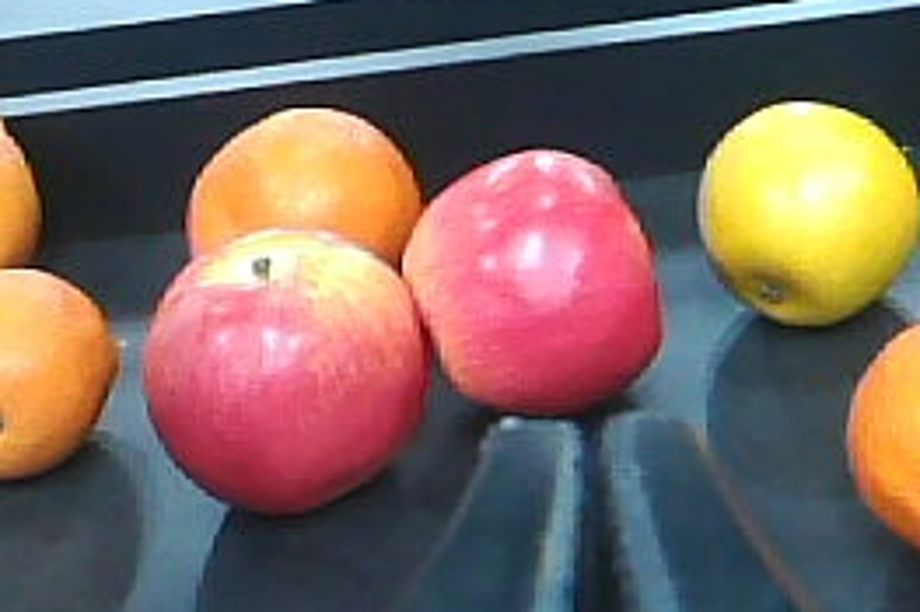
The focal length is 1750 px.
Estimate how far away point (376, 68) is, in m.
0.815
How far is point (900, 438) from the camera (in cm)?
50.4
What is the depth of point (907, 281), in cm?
68.1
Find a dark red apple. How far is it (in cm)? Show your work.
Position in the image: (533, 285)
Edges: (488, 166), (586, 406)
Size in the image = √((586 − 488)² + (406 − 166)²) = 259 px
Actual size ≈ 9.0 cm
Depth = focal length × actual size ÷ size in the image = 1750 × 9.0 ÷ 259 = 60.8 cm
